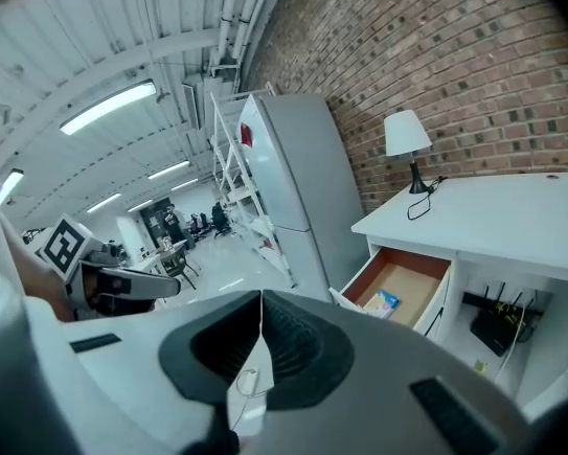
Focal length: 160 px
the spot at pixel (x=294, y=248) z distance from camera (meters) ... 1.174
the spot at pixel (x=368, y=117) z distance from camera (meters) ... 0.802
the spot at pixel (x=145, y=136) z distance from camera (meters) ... 2.044
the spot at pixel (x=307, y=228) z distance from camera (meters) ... 0.928
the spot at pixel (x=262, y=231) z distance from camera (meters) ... 1.732
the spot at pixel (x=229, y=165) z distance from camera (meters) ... 1.745
